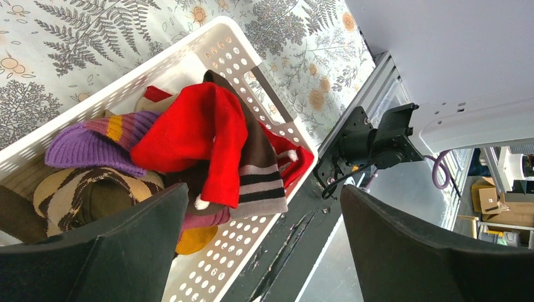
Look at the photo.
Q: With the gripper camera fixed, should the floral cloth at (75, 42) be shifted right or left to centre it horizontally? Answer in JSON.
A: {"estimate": "right"}
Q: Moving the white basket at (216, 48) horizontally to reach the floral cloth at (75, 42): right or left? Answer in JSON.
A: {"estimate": "left"}
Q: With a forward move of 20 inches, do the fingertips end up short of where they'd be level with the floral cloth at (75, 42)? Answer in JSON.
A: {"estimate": false}
